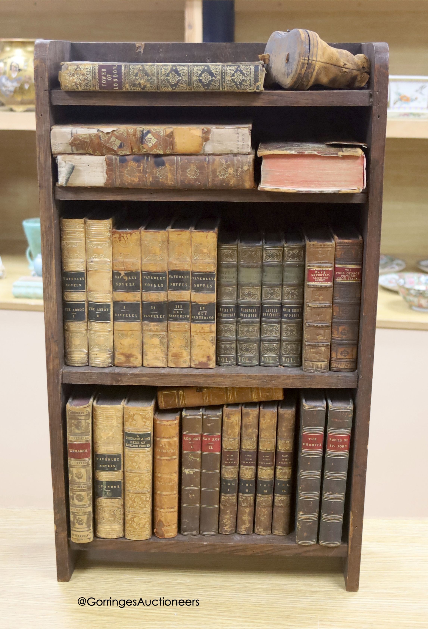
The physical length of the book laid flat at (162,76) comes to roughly 0.218 meters.
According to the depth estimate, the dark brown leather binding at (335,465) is 1.219 meters from the camera.
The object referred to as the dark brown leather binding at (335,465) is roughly 0.184 meters long.
